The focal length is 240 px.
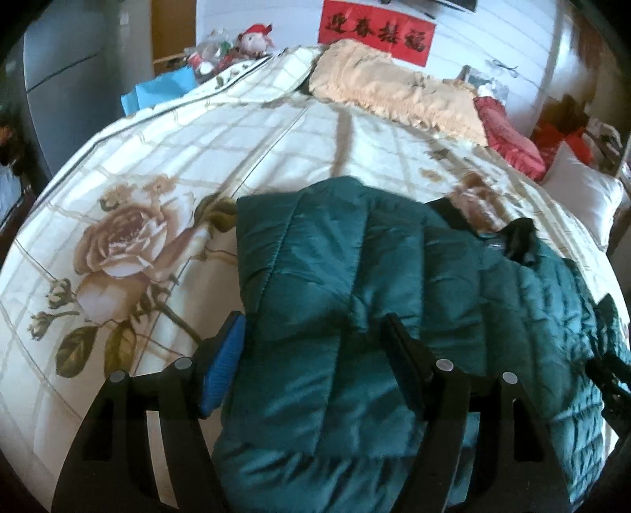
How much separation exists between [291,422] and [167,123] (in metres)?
0.51

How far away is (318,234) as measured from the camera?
0.490ft

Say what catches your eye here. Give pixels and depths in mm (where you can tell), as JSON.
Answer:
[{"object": "white pillow", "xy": [583, 193]}, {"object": "peach pillow", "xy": [394, 91], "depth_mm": 630}, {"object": "dark green quilted puffer jacket", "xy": [355, 299], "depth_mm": 128}, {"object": "red pillow", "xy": [508, 133]}, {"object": "floral bedspread", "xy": [165, 166], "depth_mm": 290}]

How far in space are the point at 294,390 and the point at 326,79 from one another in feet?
2.78

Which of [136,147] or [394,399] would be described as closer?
[394,399]

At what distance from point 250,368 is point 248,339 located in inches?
0.59

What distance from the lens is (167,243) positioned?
0.675 ft

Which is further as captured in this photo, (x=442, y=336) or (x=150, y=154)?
(x=150, y=154)

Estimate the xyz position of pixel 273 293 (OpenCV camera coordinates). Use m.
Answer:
(-0.021, 0.019, 0.127)

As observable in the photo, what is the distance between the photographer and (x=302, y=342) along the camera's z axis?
0.12m

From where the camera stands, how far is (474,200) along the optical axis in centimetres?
30.9

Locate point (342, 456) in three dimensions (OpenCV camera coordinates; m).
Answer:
(0.015, 0.099, 0.091)

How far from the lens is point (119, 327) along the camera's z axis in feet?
0.48

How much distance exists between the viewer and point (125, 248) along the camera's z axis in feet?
0.64

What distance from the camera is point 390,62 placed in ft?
2.25

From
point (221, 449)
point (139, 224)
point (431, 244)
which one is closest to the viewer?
point (221, 449)

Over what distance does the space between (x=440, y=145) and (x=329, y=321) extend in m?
0.44

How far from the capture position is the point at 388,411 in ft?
0.32
